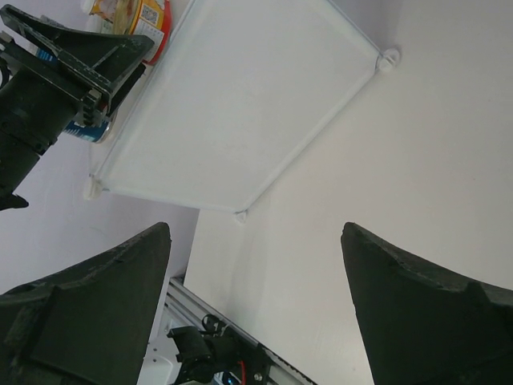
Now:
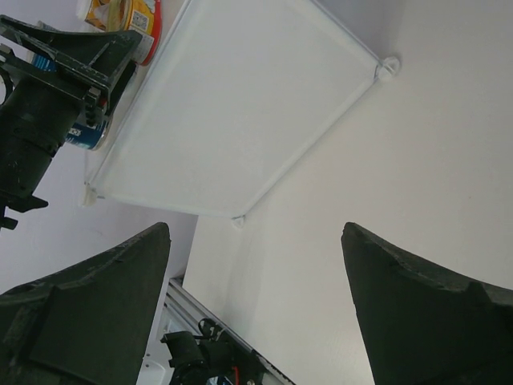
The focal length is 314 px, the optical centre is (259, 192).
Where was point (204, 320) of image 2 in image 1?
[208, 316]
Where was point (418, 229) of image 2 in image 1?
[424, 215]
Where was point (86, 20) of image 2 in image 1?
[90, 13]
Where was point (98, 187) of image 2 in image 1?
[103, 179]
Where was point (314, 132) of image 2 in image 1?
[317, 125]
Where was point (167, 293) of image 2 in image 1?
[168, 293]
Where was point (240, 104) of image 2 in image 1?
[246, 95]
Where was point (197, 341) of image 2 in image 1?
[203, 336]
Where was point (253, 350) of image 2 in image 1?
[259, 344]
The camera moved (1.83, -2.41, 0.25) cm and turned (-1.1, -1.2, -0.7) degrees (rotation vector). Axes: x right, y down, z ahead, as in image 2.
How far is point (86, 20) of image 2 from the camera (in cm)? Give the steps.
Same point in image 1: (90, 13)
Lens distortion: small
Corrected for the turn = (90, 13) rotated by (1.1, 1.2, 0.7) degrees = (99, 5)
Disparity in y = 5 − 20 = -15 px
Pixels from centre = 5 − 192 = -187 px
Depth = (focal length × move down − pixels from centre × move ahead) / disparity = (314 × (-2.41) − (-187) × 0.25) / (-15) = (-756.74 − (-46.75)) / (-15) = -709.99 / (-15) = 47.3 cm
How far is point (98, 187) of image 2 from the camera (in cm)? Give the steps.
Same point in image 1: (103, 179)
Lens distortion: small
Corrected for the turn = (103, 179) rotated by (1.1, 1.2, 0.7) degrees = (111, 171)
Disparity in y = 171 − 187 = -16 px
Pixels from centre = 171 − 192 = -21 px
Depth = (focal length × move down − pixels from centre × move ahead) / disparity = (314 × (-2.41) − (-21) × 0.25) / (-16) = (-756.74 − (-5.25)) / (-16) = -751.49 / (-16) = 47.0 cm
